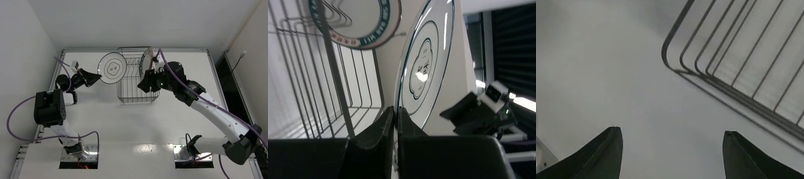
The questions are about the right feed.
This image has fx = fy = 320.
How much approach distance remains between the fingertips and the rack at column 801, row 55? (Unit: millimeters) Approximately 208mm.
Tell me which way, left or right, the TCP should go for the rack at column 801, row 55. My answer: right.
